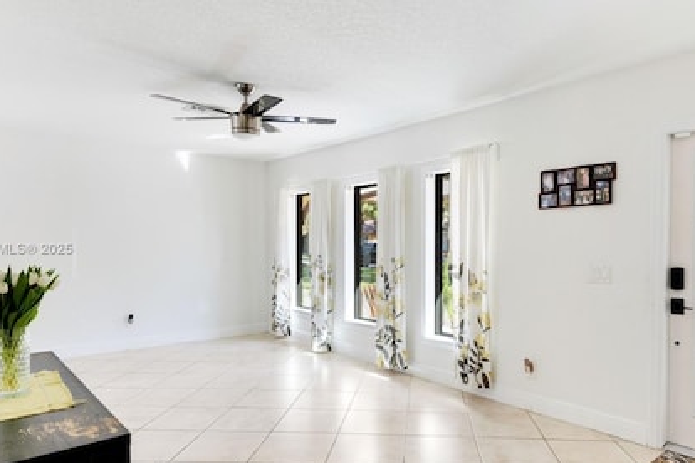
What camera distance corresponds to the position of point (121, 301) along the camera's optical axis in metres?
5.99

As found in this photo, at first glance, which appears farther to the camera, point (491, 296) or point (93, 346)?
point (93, 346)

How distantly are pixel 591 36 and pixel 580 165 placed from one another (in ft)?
3.20

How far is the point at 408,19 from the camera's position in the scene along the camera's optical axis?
2526mm

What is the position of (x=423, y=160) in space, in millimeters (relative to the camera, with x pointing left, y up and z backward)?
(-770, 697, -4622)

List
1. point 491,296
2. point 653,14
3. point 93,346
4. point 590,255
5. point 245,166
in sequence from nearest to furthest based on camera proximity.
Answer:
point 653,14, point 590,255, point 491,296, point 93,346, point 245,166

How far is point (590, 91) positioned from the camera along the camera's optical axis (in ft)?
10.7

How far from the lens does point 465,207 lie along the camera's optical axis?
161 inches

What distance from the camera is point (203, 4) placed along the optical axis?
248 centimetres

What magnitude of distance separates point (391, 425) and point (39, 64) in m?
3.45

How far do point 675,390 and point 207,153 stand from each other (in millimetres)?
5806

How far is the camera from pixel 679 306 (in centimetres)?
278

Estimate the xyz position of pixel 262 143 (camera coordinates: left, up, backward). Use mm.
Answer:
(994, 1055, -5889)

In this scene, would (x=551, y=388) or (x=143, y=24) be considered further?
(x=551, y=388)

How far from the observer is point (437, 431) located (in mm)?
3251

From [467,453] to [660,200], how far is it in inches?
80.3

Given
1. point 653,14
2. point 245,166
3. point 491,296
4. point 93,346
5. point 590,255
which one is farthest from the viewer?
point 245,166

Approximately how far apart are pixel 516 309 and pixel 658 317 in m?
1.08

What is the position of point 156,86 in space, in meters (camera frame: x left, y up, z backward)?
(1.41, 1.09, -3.77)

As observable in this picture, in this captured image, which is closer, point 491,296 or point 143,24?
point 143,24

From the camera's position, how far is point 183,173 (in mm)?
6480

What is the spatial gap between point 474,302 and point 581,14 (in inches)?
93.2

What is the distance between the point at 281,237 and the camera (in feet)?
21.9
